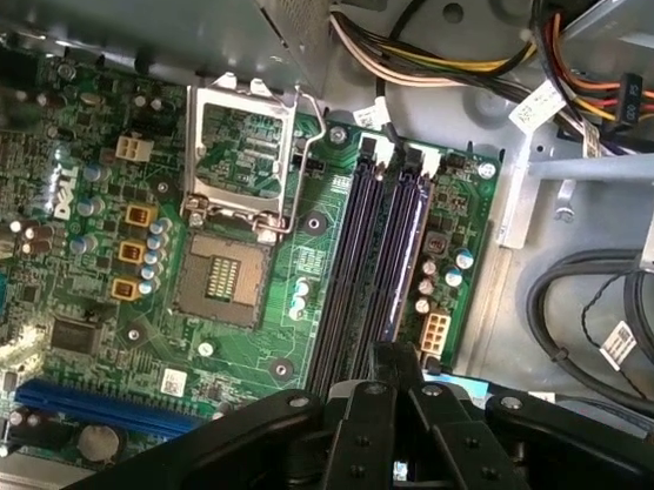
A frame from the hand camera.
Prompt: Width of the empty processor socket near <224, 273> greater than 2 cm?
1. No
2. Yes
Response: 2

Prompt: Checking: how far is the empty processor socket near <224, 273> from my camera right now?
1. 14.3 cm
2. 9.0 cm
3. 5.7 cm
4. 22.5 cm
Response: 4

